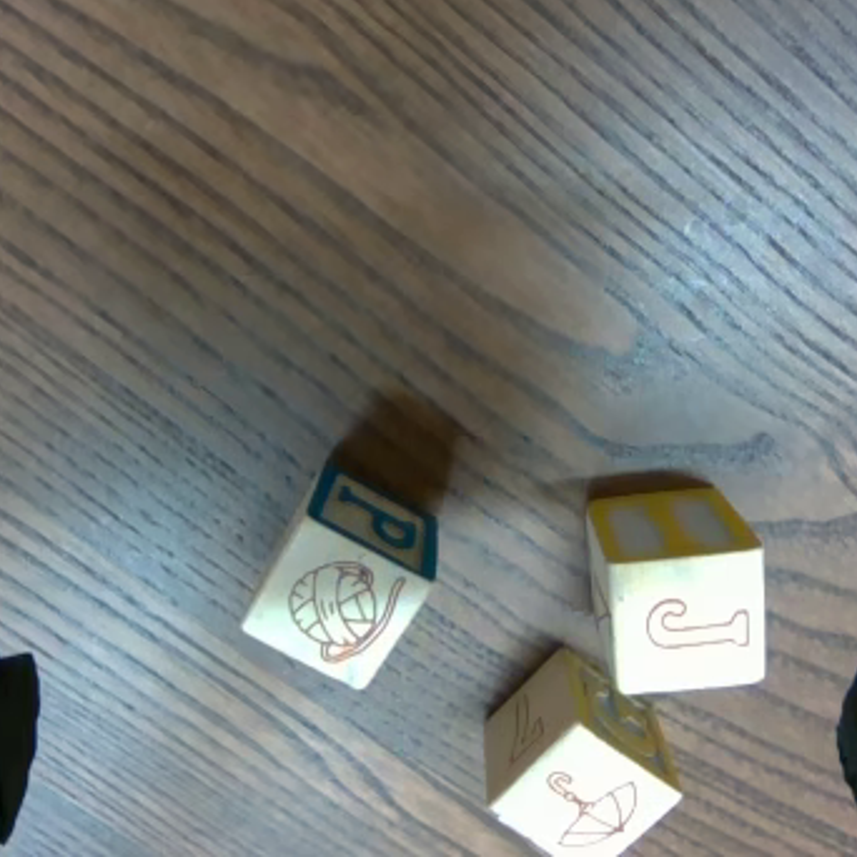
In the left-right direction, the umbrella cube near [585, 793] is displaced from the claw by 4 cm to the right.
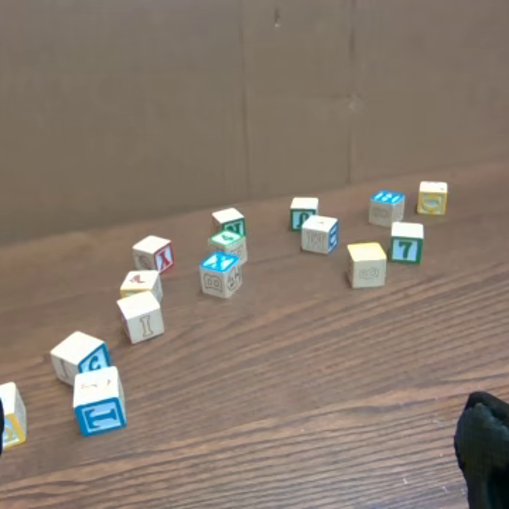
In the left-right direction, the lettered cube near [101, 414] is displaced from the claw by 7 cm to the left.
